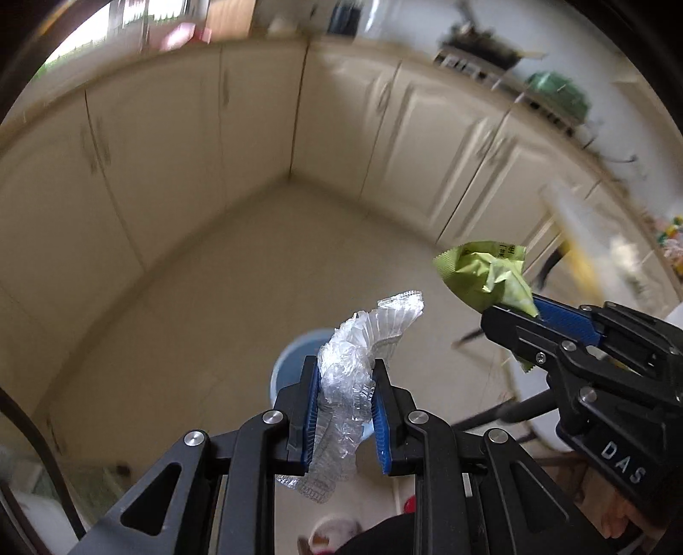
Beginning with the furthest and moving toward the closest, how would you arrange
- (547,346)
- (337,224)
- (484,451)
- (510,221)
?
(337,224) > (510,221) > (547,346) > (484,451)

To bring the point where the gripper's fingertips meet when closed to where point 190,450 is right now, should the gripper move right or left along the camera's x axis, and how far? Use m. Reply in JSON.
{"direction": "left", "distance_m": 0.041}

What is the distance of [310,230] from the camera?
3.670 ft

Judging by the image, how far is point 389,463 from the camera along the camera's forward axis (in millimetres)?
64

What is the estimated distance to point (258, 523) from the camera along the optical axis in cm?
3.9

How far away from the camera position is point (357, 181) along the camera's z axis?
1132 millimetres

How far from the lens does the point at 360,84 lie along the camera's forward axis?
30.09 inches

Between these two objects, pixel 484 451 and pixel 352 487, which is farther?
pixel 352 487

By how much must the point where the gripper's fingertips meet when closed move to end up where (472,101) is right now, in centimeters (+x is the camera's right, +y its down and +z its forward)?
(43.2, -69.8, 49.7)

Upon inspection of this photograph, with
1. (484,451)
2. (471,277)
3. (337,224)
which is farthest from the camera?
(337,224)

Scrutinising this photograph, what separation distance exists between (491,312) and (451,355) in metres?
0.810

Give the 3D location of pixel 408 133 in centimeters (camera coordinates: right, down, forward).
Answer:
(24.7, -62.4, 84.1)

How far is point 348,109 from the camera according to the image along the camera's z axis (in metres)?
0.868

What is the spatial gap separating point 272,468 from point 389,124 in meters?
1.081

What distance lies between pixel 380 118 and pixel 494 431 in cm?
107.6

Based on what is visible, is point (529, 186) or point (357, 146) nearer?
point (529, 186)

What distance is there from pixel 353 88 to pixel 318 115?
8.33 inches

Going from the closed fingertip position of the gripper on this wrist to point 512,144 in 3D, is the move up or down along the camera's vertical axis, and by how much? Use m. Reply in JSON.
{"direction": "up", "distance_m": 0.564}

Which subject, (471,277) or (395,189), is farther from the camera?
(395,189)

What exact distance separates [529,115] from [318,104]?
0.841m

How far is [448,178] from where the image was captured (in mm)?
902

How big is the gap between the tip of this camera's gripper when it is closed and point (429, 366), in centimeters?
79.4

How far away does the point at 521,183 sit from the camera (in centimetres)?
74.0

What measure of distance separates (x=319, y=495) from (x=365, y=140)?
1133 millimetres

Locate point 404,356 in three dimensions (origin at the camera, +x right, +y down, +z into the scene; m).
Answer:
(0.203, 0.184, 0.848)

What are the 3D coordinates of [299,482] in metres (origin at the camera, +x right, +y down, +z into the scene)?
(-0.020, 0.085, 0.103)

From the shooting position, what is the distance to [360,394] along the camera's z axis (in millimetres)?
105
